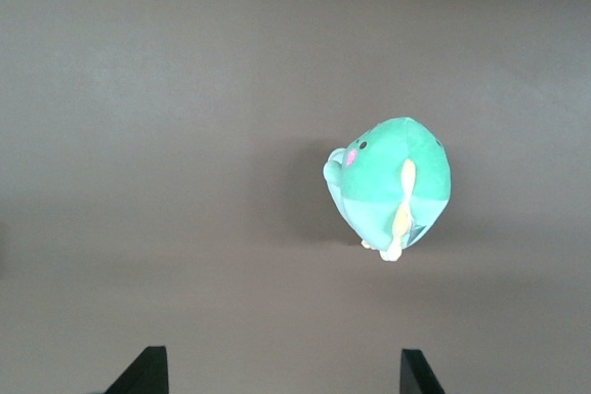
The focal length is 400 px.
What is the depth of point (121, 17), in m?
0.485
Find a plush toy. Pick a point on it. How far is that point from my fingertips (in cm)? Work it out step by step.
Where the fingertips would meet: at (287, 358), depth: about 16.4 cm
Plush toy: at (389, 179), depth: about 34.1 cm
Ahead = object depth - fingertip depth = 34.1 - 16.4 = 17.7 cm
Right of the fingertips: about 7.6 cm
Down from the fingertips: about -9.0 cm
Straight-line distance = sqrt(ahead^2 + right^2 + down^2) = sqrt(17.7^2 + 7.6^2 + (-9.0)^2) = 21.3 cm
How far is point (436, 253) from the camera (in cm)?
53.5
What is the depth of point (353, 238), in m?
0.533
